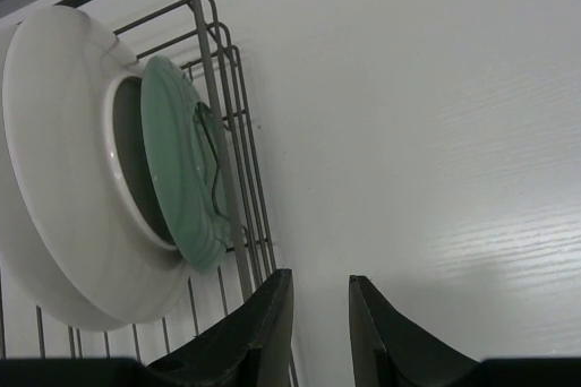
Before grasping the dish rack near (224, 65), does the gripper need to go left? yes
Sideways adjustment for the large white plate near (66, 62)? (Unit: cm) left 13.5 cm
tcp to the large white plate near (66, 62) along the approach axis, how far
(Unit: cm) 14.0 cm
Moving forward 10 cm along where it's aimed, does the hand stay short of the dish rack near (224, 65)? yes
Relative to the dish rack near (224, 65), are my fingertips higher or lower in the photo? lower
